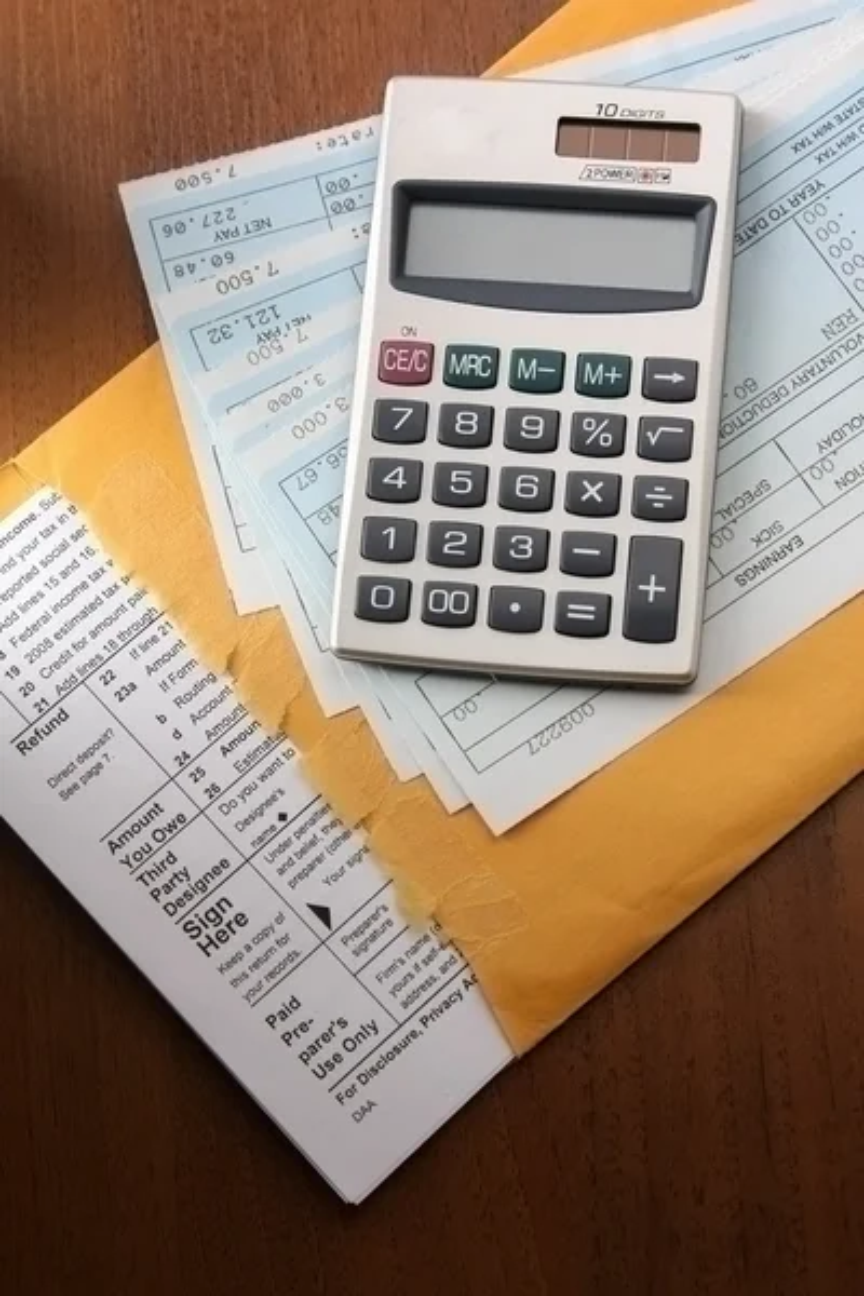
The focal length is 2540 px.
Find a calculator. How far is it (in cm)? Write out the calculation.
Position in the image: (538, 381)
Edges: (513, 675), (569, 87)
Size in the image = √((569 − 513)² + (675 − 87)²) = 591 px
Real size ≈ 11.4 cm
Depth = focal length × real size / size in the image = 2540 × 11.4 / 591 = 49.0 cm
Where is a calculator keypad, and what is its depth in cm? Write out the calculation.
Position in the image: (515, 482)
Edges: (372, 500), (687, 487)
Size in the image = √((687 − 372)² + (500 − 487)²) = 315 px
Real size ≈ 6.0 cm
Depth = focal length × real size / size in the image = 2540 × 6.0 / 315 = 48.4 cm
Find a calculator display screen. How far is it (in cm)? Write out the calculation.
Position in the image: (551, 247)
Edges: (407, 238), (694, 253)
Size in the image = √((694 − 407)² + (253 − 238)²) = 287 px
Real size ≈ 5.6 cm
Depth = focal length × real size / size in the image = 2540 × 5.6 / 287 = 49.6 cm
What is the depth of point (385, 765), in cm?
49.1
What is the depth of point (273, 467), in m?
0.50
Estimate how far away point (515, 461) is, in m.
0.49
